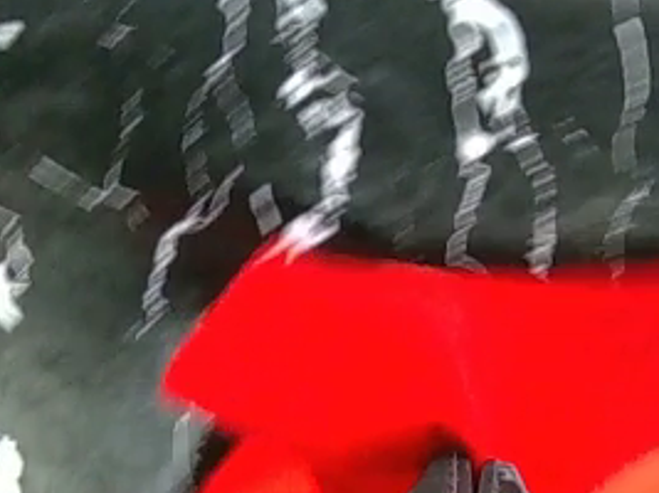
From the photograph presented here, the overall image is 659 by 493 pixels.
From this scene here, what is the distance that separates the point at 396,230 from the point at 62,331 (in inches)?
3.63

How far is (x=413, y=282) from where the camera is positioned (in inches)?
10.65

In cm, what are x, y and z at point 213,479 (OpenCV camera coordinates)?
(-3.2, 6.5, 27.0)

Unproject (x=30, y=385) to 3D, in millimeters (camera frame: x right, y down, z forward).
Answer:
(-75, 36, 257)

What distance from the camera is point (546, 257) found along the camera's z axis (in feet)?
0.950

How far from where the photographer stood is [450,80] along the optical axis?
276 mm

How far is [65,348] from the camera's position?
25.8cm

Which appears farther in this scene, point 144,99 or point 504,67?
point 504,67

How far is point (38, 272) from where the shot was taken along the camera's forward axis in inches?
10.03

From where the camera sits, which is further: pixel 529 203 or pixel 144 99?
pixel 529 203

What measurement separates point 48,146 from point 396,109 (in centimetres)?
9.0

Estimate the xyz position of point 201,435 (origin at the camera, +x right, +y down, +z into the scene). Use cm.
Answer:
(-3.5, 5.2, 26.9)

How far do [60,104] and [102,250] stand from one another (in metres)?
0.037

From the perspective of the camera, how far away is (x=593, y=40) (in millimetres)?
286

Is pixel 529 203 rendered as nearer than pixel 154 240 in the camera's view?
No

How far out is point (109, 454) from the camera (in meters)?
0.263

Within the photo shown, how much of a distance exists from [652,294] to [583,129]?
0.179 feet

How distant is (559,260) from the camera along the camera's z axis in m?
0.291

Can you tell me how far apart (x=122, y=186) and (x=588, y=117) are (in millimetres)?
135

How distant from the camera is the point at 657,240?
11.76 inches
